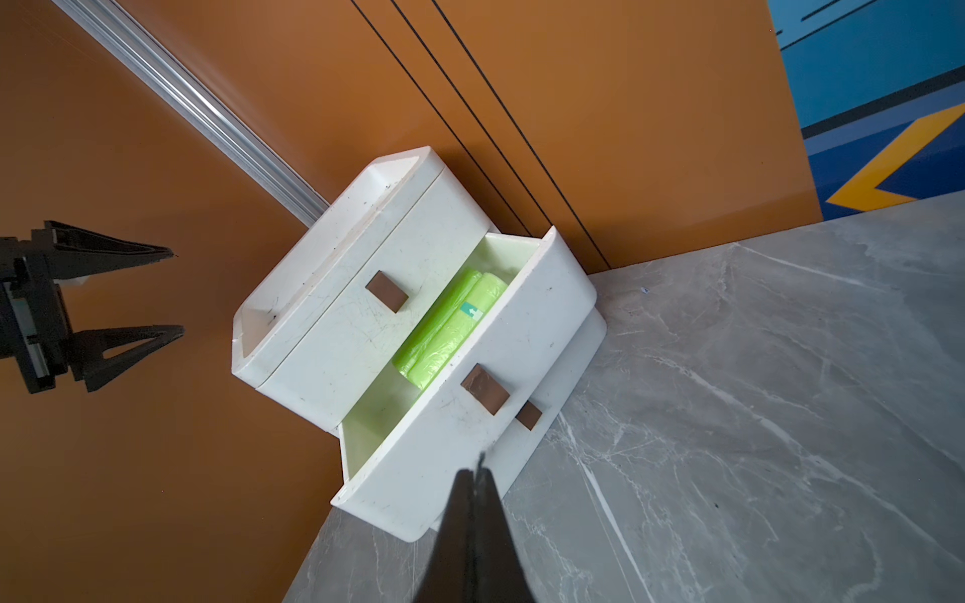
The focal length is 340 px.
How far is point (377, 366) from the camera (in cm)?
33.4
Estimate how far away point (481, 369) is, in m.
0.276
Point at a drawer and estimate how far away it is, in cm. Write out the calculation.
Pixel: (410, 436)
Edges: (352, 513), (564, 243)
Size in the image = √((564 - 352)² + (513 - 243)²) = 343 px
Actual size ≈ 26.7 cm
Depth = focal length · actual size / size in the image = 340 · 26.7 / 343 = 26.5 cm
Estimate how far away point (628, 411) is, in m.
0.306
